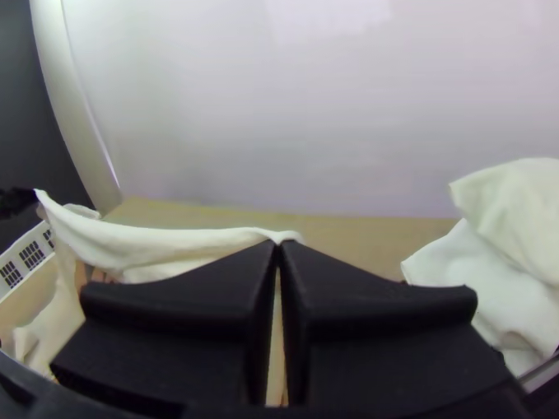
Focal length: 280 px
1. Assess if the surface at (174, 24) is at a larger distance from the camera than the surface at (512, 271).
Yes
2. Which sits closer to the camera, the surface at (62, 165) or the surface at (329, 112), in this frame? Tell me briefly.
The surface at (329, 112), it seems.
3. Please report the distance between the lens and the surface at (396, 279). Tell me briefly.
Depth: 36.3 centimeters.
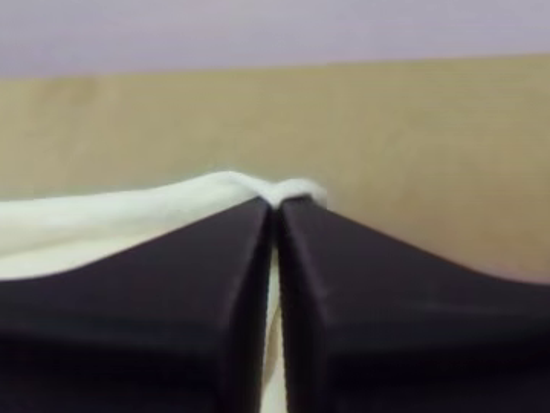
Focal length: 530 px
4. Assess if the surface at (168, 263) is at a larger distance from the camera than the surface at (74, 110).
No
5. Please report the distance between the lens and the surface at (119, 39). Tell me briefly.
Depth: 41.1 centimeters.
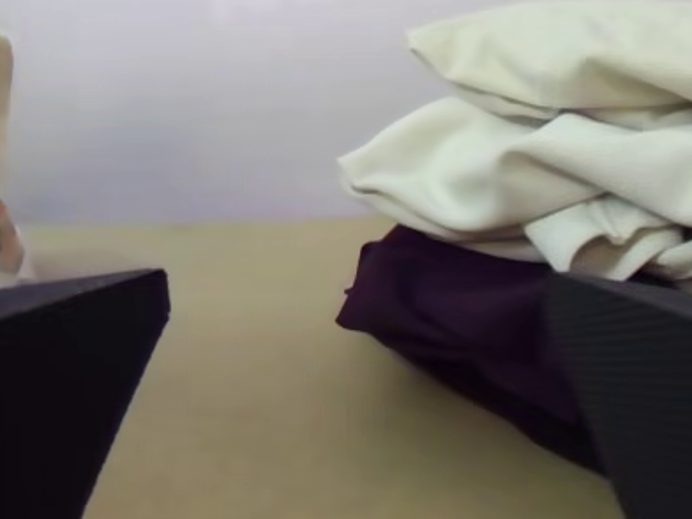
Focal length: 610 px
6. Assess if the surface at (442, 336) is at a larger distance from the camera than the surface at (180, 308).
No
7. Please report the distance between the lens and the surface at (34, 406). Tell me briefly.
Depth: 7.0 centimeters.
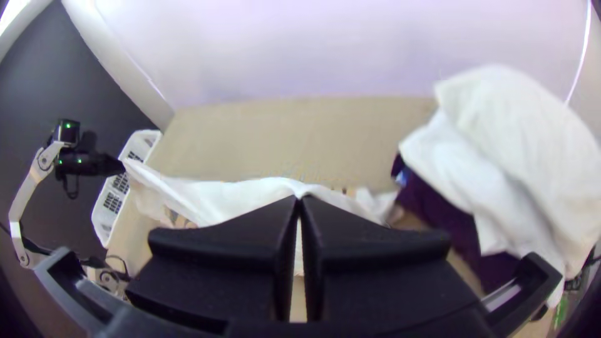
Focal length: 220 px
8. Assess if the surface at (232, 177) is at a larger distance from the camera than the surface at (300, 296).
Yes
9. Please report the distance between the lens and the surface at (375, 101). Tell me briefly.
Depth: 46.0 centimeters.
